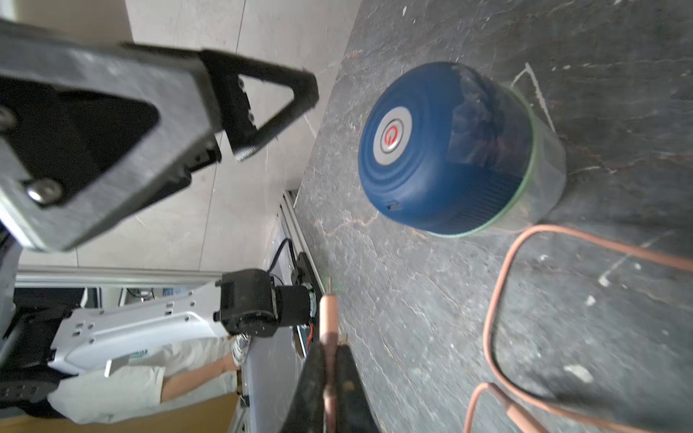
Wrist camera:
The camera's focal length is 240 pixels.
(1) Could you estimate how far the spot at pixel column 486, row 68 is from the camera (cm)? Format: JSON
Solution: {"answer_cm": 21.0}
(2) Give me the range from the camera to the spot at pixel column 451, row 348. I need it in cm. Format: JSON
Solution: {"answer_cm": 20.5}
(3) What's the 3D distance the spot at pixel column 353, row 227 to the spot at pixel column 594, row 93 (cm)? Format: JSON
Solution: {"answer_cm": 25.6}
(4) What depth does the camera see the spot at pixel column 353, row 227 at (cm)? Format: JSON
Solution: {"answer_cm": 35.2}
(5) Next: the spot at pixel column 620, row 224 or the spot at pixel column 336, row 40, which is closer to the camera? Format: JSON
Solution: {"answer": "spot at pixel column 620, row 224"}
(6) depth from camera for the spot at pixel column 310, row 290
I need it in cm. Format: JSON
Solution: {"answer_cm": 41.3}
